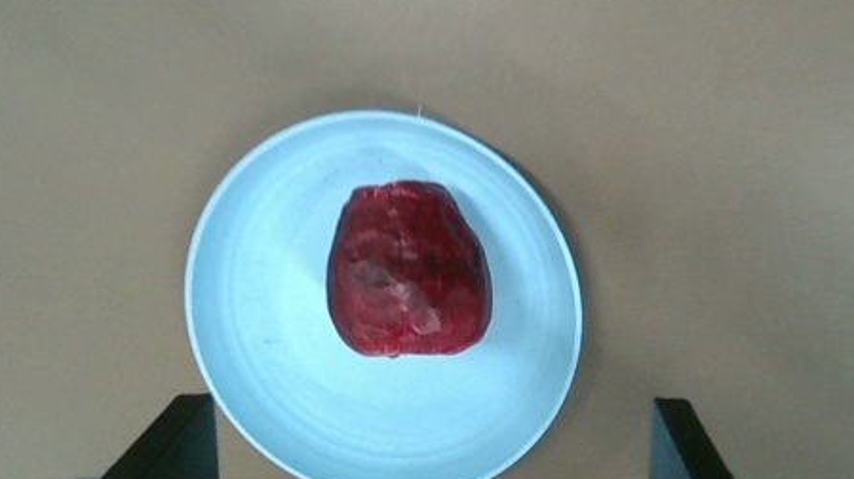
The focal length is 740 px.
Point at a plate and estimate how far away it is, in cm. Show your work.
Position in the image: (411, 428)
Edge pixels: (187, 306), (581, 306)
Apparent size = 581 - 187 = 394 px
True size ≈ 19.8 cm
Distance = focal length · true size / apparent size = 740 · 19.8 / 394 = 37.2 cm
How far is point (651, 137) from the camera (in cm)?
35.3
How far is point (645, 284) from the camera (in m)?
0.364
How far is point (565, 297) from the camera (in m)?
0.355
